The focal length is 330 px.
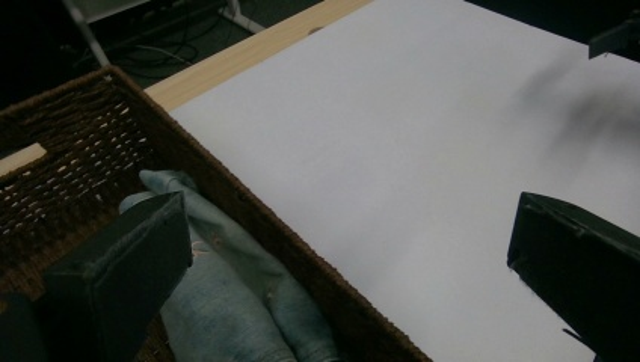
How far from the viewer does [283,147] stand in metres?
0.393

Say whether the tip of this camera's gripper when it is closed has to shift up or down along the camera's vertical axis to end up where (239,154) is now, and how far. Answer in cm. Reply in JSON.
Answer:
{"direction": "up", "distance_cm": 3.7}

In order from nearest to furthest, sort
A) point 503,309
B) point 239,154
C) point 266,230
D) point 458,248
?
1. point 266,230
2. point 503,309
3. point 458,248
4. point 239,154

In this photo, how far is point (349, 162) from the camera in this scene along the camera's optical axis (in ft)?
1.246

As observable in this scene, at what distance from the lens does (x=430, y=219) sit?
13.21 inches

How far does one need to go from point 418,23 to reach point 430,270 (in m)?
0.447

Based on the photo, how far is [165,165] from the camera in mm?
370

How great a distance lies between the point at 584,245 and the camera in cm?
6.5

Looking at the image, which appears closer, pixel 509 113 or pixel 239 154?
pixel 239 154

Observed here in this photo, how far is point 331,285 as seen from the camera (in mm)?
182

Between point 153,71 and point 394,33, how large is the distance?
55.84 inches

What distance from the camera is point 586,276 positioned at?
0.066m

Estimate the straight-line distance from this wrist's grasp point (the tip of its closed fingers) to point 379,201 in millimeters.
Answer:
242

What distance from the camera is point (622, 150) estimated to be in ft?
1.298

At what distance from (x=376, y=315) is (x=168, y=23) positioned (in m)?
2.115

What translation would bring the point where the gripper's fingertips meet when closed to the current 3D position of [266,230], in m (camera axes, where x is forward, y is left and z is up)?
(0.103, 0.045, -0.026)

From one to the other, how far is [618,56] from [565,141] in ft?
0.796

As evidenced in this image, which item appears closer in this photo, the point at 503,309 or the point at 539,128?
the point at 503,309

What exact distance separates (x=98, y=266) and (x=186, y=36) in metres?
1.997

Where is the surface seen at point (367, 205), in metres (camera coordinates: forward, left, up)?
(0.345, -0.052, -0.027)

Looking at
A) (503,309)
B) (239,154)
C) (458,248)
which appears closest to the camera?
(503,309)

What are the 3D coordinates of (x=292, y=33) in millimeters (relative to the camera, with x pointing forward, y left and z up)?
(585, 47, 263)

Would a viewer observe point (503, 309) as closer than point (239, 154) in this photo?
Yes

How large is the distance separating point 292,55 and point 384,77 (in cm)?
14.7

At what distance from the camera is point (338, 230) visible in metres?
0.327

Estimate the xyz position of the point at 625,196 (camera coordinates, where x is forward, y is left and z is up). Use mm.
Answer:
(356, -337, -18)

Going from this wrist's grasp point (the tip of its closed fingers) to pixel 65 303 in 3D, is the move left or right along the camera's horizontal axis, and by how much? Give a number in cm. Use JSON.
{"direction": "left", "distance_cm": 5.1}
